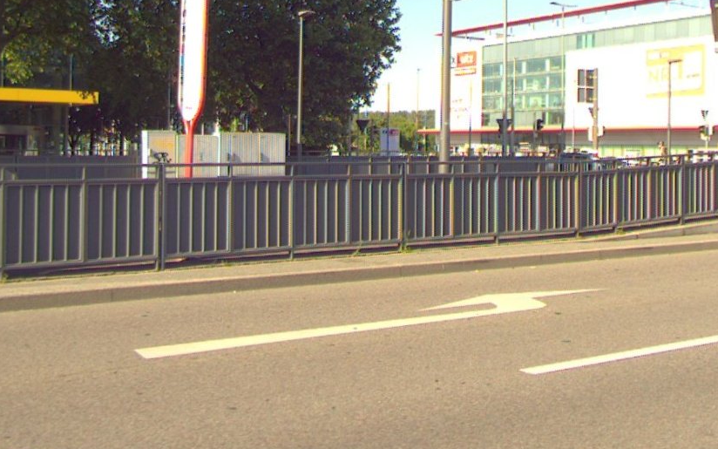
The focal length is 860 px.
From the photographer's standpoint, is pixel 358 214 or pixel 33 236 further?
pixel 358 214

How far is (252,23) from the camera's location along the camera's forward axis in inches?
1577

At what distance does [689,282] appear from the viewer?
350 inches

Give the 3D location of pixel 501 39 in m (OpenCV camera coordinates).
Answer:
(7.05, -8.86, 42.51)

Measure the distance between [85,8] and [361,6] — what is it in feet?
47.8

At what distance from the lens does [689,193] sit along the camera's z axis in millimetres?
12643

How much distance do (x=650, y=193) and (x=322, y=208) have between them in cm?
549

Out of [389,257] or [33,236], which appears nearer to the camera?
[33,236]

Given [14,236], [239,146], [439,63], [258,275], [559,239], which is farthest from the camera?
[439,63]

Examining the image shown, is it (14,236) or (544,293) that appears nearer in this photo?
(14,236)

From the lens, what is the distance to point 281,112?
38086 millimetres

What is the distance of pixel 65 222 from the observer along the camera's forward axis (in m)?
7.50

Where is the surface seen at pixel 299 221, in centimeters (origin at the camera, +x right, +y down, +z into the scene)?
(-62, -3, 888)

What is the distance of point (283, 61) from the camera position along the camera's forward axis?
46556 mm

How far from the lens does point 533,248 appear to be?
32.8ft

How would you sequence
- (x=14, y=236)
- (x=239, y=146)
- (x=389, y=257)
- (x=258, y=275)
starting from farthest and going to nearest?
1. (x=239, y=146)
2. (x=389, y=257)
3. (x=258, y=275)
4. (x=14, y=236)

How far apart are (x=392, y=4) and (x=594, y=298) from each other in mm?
38894

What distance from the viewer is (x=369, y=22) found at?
40.8 metres

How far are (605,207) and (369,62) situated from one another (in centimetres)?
3452

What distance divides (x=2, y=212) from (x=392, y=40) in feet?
129

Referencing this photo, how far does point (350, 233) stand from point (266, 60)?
107 ft

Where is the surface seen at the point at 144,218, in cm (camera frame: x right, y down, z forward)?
(-198, -6, 785)

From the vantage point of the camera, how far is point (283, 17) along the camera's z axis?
39367mm
